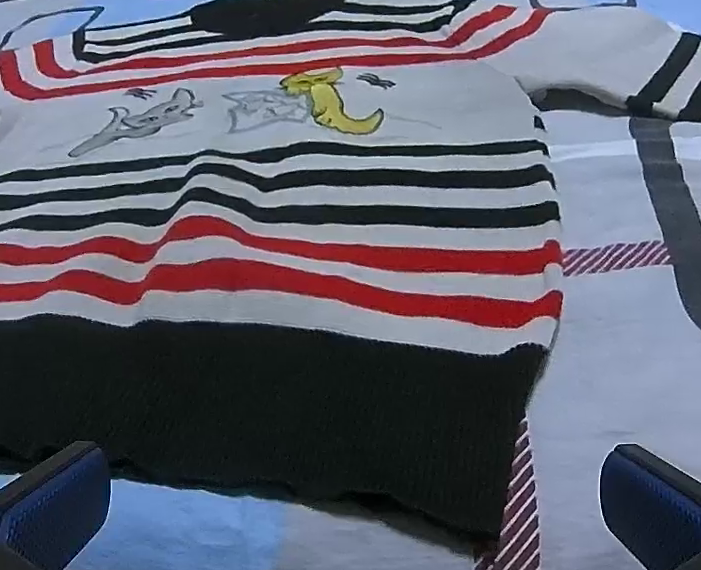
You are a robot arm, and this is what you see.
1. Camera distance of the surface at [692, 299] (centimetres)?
35.8 centimetres
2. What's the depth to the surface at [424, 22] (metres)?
0.659 metres
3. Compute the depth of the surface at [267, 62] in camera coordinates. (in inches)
24.3 inches
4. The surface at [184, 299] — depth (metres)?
0.378 metres
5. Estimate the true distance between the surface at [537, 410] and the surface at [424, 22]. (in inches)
17.9 inches
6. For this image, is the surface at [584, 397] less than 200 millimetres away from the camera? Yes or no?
no
